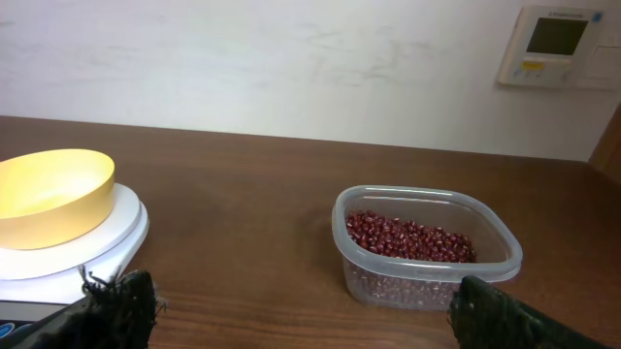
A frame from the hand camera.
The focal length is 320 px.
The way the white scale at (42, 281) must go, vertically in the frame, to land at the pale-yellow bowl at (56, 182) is up.
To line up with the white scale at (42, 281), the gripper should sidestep left.
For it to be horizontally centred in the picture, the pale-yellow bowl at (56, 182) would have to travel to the right.
